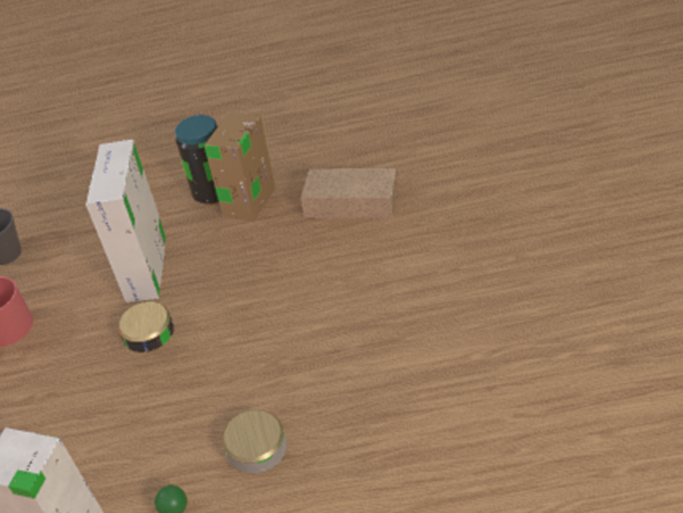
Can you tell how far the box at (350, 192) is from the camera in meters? roughly 1.41 meters
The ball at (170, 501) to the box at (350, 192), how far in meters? roughly 0.63 meters
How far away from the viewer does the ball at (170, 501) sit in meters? roughly 1.01 meters
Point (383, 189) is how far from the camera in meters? roughly 1.41 meters
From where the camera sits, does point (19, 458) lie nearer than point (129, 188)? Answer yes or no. yes
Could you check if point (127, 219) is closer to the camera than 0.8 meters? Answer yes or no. no
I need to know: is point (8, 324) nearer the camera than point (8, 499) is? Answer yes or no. no
